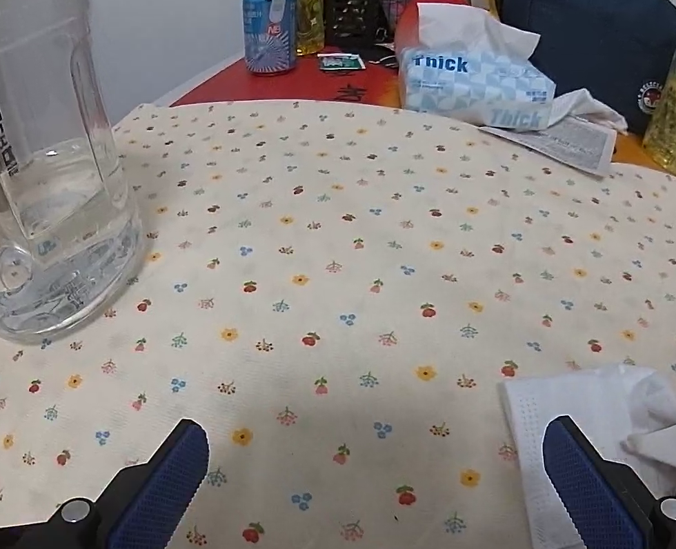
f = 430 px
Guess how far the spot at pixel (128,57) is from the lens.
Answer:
about 829 mm
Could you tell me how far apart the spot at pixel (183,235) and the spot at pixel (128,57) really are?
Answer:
about 870 mm
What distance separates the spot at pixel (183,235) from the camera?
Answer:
about 245 mm
